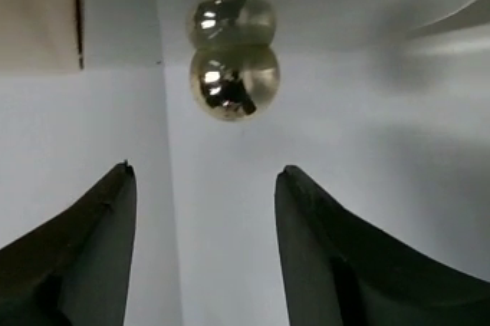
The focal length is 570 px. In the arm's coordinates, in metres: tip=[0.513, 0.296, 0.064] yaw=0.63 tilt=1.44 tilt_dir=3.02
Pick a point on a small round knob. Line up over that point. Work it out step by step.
Small round knob: at (232, 78)
Going straight down, the gripper lands at: (438, 164)
Error right in the image ≈ 0.008 m, ignoring height (the point only appears left of the landing spot because of the viewpoint)
Error up in the image ≈ 0.026 m
Image right, in the arm's axes = (cos(yaw), sin(yaw)) = (cos(0.63), sin(0.63)) = (0.808, 0.589)
Image up, in the arm's axes = (-sin(yaw), cos(yaw)) = (-0.589, 0.808)
Move = error right × image right + error up × image up = 0.008 × (0.808, 0.589) + 0.026 × (-0.589, 0.808) = (-0.009, 0.026) m
Target = tip + move = (0.513, 0.296) + (-0.009, 0.026) = (0.504, 0.322) m
Distance to move = √((-0.009)² + 0.026²) = 0.028 m
Lined up before the move (within 0.02 m)? 0.028 ≥ 0.02, so no
